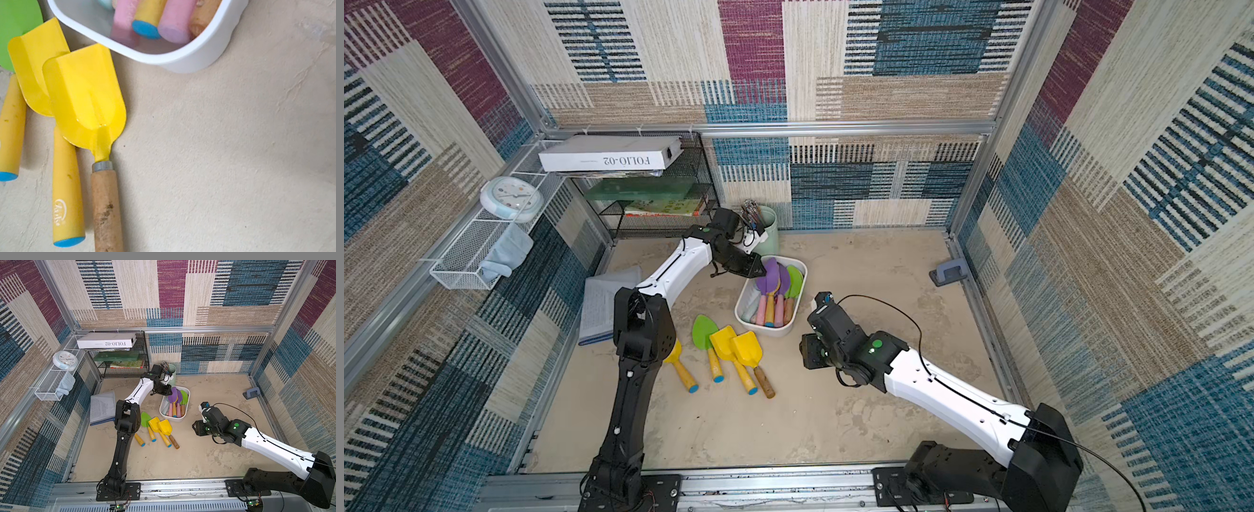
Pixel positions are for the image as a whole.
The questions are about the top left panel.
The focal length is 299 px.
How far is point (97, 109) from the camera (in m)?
0.276
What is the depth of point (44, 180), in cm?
30.2
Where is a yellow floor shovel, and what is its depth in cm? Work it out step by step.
Pixel: (90, 97)
Edge pixels: (74, 51), (121, 231)
Apparent size = √((121 − 74)² + (231 − 51)²) = 186 px
Real size ≈ 15.8 cm
Distance from the camera = focal length × real size ÷ apparent size = 299 × 15.8 ÷ 186 = 25.4 cm
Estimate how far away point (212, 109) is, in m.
0.259
